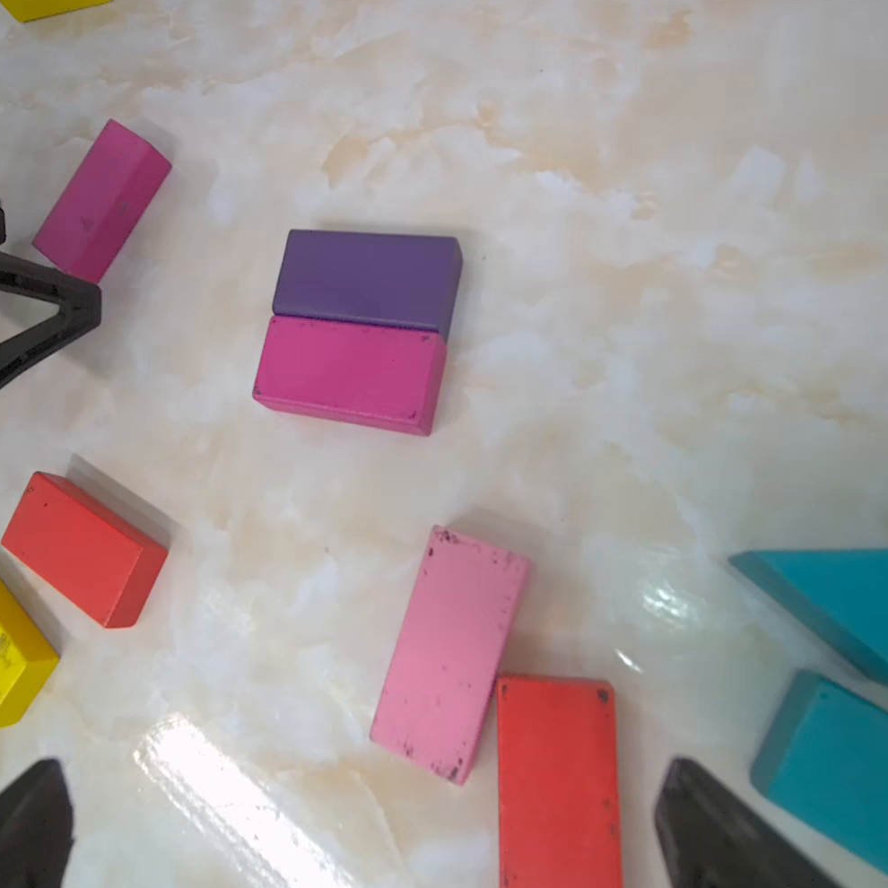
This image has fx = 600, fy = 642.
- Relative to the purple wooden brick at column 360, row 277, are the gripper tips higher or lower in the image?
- lower
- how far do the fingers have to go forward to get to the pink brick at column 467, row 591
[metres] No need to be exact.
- 0.07m
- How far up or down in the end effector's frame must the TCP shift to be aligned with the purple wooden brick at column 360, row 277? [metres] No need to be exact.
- 0.05m up
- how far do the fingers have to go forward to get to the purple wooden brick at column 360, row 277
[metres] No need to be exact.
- 0.14m
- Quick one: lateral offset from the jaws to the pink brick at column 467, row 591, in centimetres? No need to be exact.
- 3cm right
